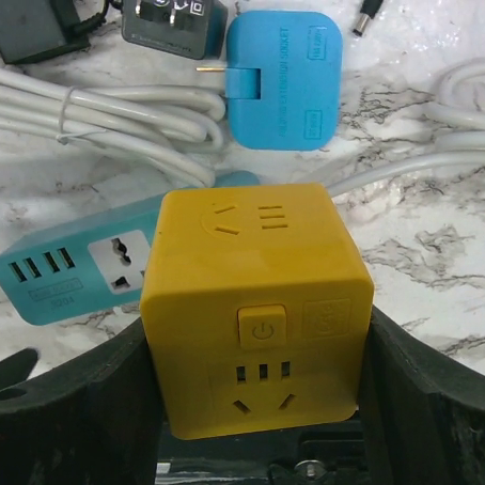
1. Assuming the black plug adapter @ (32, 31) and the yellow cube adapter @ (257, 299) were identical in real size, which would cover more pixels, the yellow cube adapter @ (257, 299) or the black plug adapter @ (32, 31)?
The yellow cube adapter
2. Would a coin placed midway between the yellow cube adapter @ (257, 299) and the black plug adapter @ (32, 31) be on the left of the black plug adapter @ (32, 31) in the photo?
No
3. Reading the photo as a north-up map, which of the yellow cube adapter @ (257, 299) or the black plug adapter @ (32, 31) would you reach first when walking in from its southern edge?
The yellow cube adapter
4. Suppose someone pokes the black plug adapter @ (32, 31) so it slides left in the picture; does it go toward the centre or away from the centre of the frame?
Away from the centre
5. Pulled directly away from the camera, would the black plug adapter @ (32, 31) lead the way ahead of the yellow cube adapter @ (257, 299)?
Yes
